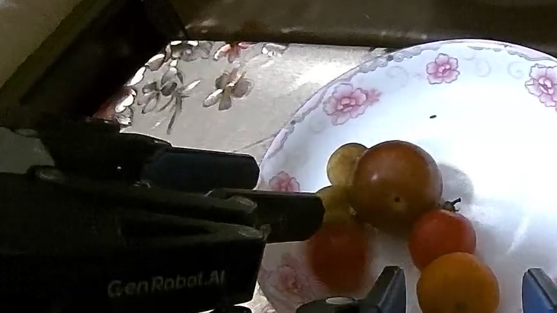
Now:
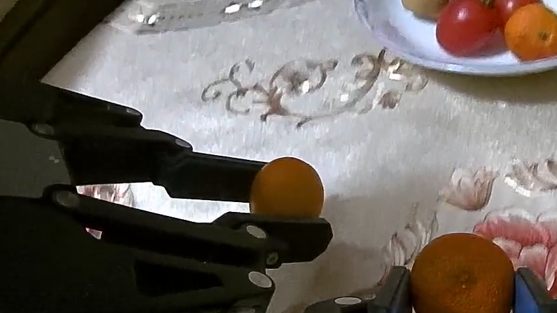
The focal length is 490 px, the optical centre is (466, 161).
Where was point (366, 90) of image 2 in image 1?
out of view
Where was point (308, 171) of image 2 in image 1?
out of view
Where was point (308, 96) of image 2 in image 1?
out of view
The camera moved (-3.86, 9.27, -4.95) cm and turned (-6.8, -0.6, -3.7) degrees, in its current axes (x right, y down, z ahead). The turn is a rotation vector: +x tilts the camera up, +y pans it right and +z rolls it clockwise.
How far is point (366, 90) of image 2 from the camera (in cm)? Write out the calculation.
In image 1: out of view, so can't triangulate
Estimated depth ≈ 27.3 cm
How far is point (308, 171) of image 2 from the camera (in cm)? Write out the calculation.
In image 1: out of view, so can't triangulate
Estimated depth ≈ 18.5 cm
